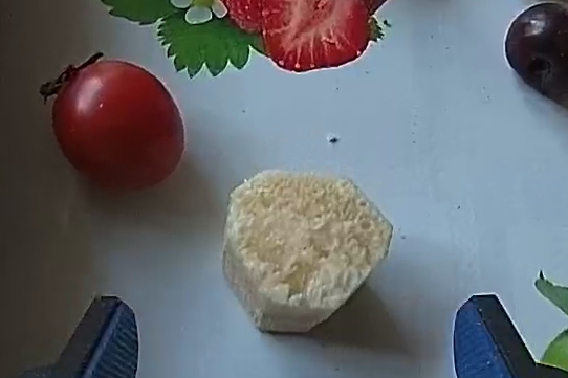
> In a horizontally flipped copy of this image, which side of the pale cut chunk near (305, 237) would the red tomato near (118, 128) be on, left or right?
right
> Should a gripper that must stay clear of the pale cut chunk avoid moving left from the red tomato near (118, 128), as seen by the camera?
no
